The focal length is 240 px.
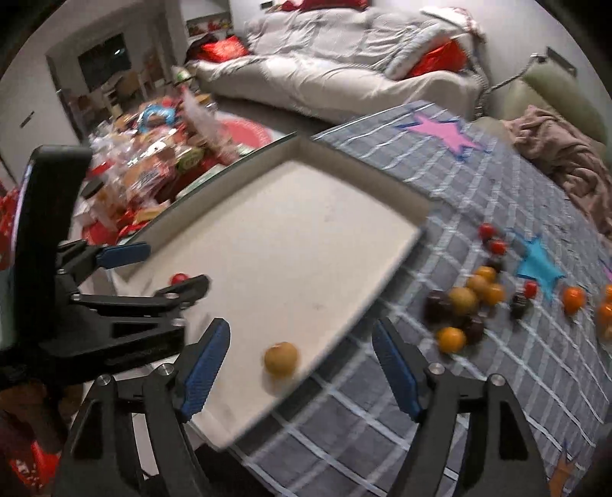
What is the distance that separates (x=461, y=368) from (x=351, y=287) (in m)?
0.126

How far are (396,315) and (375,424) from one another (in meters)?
0.092

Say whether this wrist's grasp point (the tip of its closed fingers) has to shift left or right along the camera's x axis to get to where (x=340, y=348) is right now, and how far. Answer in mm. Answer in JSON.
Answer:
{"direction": "right", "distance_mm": 31}

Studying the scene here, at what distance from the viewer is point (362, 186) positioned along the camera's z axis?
26.5 centimetres

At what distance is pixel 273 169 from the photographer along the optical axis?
0.294 m

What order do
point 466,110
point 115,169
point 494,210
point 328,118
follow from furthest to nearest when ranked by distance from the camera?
point 328,118 > point 466,110 > point 115,169 > point 494,210

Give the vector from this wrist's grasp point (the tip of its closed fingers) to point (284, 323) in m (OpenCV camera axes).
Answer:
(-0.014, 0.013, 0.054)

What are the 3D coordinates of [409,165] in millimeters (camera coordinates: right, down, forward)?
(160, -140, 298)

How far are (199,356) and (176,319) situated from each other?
3.9 cm

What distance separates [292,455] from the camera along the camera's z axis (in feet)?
0.418

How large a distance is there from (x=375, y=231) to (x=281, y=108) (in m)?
1.784

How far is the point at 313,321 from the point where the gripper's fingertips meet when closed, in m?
0.056

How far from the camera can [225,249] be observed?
225 millimetres

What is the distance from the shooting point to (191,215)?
0.793ft

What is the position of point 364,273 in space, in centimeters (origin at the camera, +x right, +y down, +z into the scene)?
(5.7, 1.0, 20.4)

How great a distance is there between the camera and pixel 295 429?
13.9cm

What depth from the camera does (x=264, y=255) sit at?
0.716 ft

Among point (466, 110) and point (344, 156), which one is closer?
point (344, 156)

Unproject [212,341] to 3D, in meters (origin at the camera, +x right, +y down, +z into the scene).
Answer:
(-0.038, 0.034, 0.093)

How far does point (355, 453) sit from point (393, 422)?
0.037 metres

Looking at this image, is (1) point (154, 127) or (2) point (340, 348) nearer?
(2) point (340, 348)

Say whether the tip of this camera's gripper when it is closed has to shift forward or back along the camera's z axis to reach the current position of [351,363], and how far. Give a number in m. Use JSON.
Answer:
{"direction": "forward", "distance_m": 0.037}

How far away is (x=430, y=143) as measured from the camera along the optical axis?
0.341m

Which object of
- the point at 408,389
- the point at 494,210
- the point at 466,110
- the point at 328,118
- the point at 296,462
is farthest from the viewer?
the point at 328,118

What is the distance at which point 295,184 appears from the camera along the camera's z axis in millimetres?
273

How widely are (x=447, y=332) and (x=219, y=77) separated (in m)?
2.379

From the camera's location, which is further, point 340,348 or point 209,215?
point 209,215
